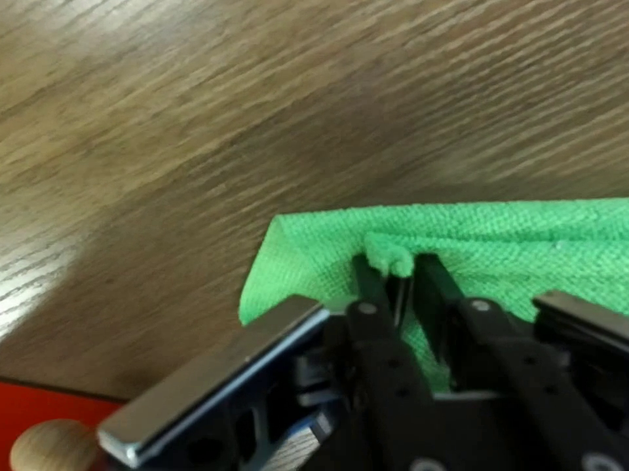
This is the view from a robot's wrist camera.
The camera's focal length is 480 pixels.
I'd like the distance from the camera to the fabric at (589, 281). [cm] The camera is separated from the fabric at (589, 281) by 16 centimetres.
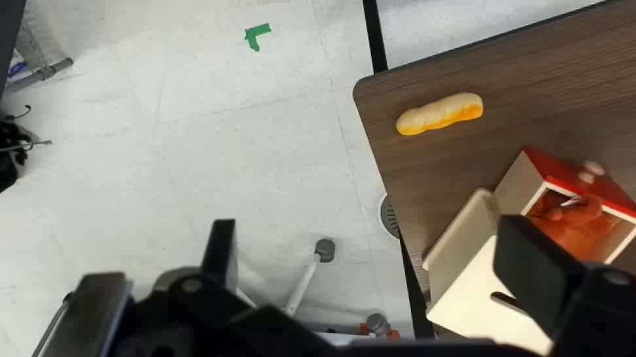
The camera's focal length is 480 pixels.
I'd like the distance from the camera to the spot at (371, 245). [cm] The camera is separated from the spot at (371, 245) by 161 centimetres.
